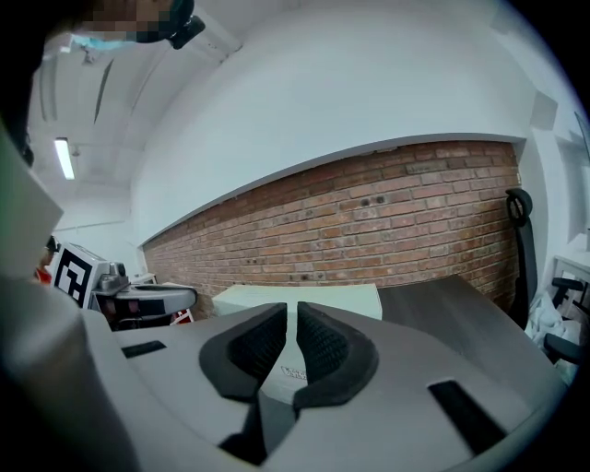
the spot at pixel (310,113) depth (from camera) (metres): 0.523
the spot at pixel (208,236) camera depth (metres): 1.101
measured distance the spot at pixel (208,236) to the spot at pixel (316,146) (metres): 1.090
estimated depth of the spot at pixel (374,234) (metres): 0.622
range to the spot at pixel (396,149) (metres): 0.520
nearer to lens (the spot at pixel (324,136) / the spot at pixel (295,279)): spot at pixel (324,136)
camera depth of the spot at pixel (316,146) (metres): 0.541
